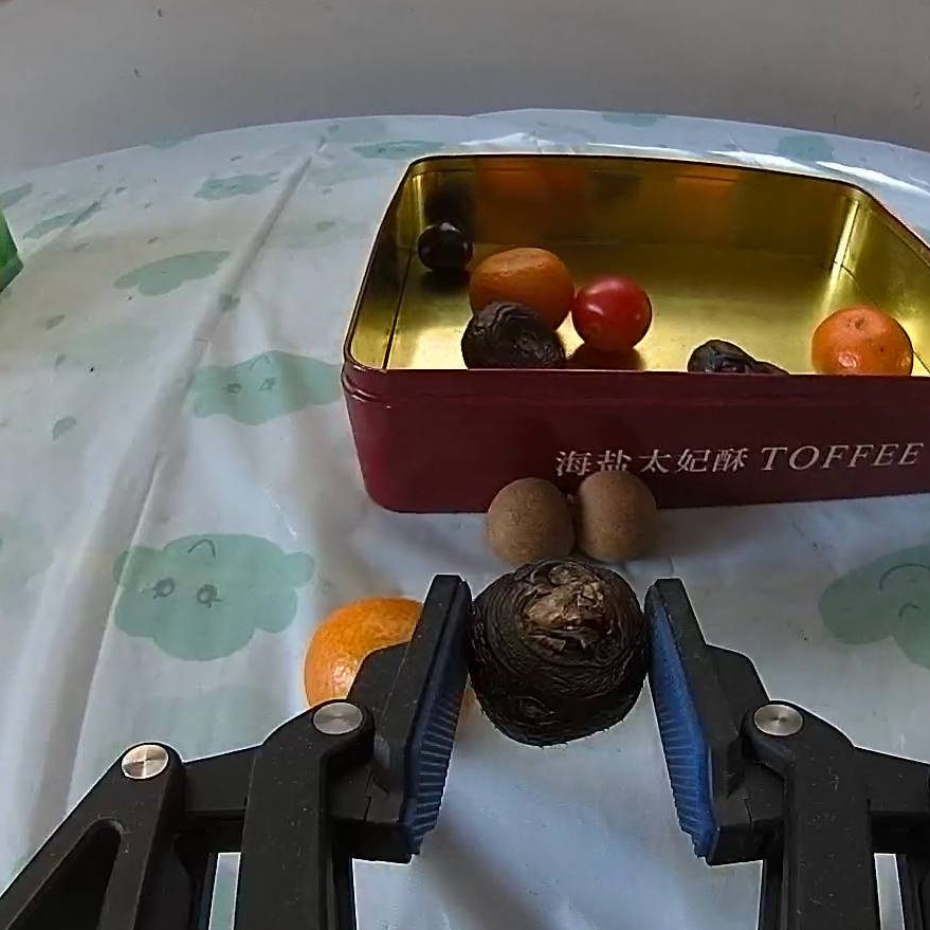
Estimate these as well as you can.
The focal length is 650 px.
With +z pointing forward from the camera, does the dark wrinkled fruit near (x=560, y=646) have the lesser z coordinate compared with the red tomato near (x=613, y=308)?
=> Yes.
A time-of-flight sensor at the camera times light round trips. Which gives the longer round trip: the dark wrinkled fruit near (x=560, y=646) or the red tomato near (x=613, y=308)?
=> The red tomato.
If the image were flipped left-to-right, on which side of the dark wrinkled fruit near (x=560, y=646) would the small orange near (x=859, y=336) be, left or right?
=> Left.
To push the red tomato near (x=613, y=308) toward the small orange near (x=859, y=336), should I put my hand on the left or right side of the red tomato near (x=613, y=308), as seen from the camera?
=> Left.
